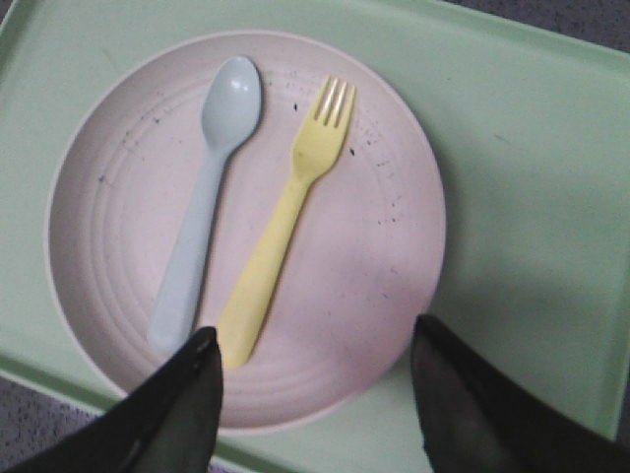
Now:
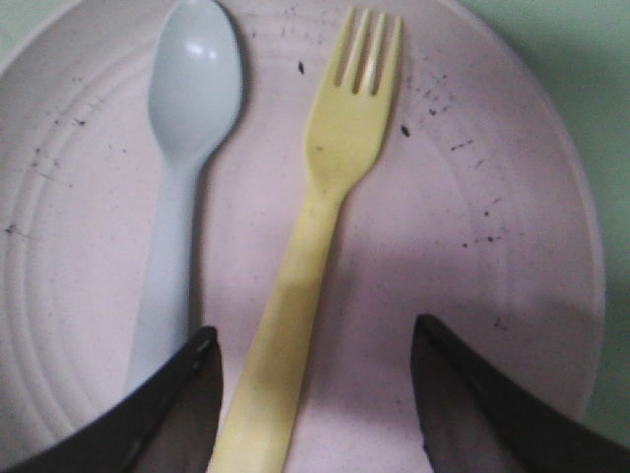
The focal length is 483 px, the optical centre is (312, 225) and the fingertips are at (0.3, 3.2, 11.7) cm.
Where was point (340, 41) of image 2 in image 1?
[320, 94]
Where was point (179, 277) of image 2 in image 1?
[206, 219]
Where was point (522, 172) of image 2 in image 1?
[413, 181]
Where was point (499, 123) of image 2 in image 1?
[403, 152]
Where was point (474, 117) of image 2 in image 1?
[391, 148]
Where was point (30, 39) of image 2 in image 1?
[140, 66]
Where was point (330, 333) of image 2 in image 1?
[292, 266]
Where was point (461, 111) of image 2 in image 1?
[384, 144]
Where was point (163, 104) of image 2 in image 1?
[211, 116]
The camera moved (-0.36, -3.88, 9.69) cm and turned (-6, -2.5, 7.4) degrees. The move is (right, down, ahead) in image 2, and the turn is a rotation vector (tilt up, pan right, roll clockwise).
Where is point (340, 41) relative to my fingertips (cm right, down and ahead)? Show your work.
In image 1: (320, 94)
Lens distortion: small, but the point shifts too little to triangulate reliably
Depth ~ 15.3 cm
Right of the camera = (x - centre x) * depth / focal length = (340 - 312) * 15.3 / 483 = 0.9 cm
Down from the camera = (y - centre y) * depth / focal length = (41 - 225) * 15.3 / 483 = -5.8 cm
Offset = (right, down, depth) - fingertips = (0.9, -5.8, 15.3) - (0.3, 3.2, 11.7) = (0.6, -9.0, 3.6) cm
Between the fingers? no
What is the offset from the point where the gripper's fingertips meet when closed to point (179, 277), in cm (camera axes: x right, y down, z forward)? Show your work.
In image 1: (206, 219)
Lens distortion: small
Corrected for the turn = (206, 219) rotated by (6, 2.5, -7.4) degrees = (224, 181)
Disparity in y = 181 - 277 = -96 px
Pixels from centre = 181 - 225 = -44 px
Depth = (focal length * move down - pixels from centre * move ahead) / disparity = (483 * (-3.88) - (-44) * 9.69) / (-96) = (-1874.04 - (-426.36)) / (-96) = -1447.68 / (-96) = 15.1 cm
Right of the camera = (x - centre x) * depth / focal length = (179 - 312) * 15.1 / 483 = -4.2 cm
Down from the camera = (y - centre y) * depth / focal length = (277 - 225) * 15.1 / 483 = 1.6 cm
Offset = (right, down, depth) - fingertips = (-4.2, 1.6, 15.1) - (0.3, 3.2, 11.7) = (-4.5, -1.6, 3.4) cm
Between the fingers? no
